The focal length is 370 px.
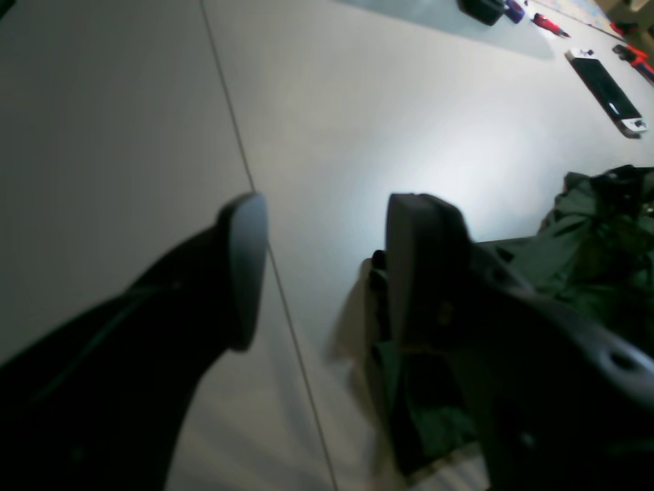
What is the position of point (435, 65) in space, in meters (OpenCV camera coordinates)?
(0.155, -0.255, 0.523)

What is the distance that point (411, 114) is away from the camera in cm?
44.7

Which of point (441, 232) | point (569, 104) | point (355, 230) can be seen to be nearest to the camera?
point (441, 232)

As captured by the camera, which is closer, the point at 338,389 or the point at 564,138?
the point at 338,389

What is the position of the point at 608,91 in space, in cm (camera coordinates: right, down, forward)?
(61.7, -33.8, 79.2)

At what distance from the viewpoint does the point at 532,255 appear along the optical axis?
41.2cm

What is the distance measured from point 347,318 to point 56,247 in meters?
0.199

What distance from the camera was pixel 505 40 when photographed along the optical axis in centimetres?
68.0

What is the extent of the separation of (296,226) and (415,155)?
0.609 ft

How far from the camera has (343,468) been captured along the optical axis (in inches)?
9.45

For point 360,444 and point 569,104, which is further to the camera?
point 569,104

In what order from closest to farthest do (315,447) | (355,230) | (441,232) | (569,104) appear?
(441,232) < (315,447) < (355,230) < (569,104)

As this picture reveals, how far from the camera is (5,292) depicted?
0.207 meters

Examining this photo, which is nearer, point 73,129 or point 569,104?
point 73,129

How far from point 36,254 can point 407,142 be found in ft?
1.151

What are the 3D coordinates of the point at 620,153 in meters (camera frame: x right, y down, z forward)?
(0.557, -0.173, 0.684)

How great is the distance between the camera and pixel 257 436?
0.228 m

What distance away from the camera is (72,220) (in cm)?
23.8

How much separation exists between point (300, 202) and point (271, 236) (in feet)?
0.151

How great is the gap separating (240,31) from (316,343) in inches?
12.60

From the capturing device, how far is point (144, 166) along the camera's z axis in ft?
0.900

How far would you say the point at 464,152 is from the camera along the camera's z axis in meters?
0.461

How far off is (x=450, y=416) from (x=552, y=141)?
502 millimetres
